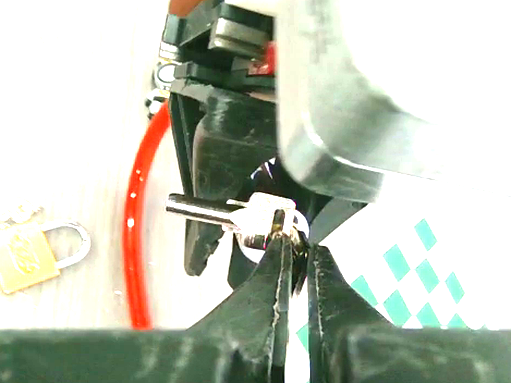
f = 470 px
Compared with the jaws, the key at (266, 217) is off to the left.
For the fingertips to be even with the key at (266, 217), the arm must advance 1.3 cm.
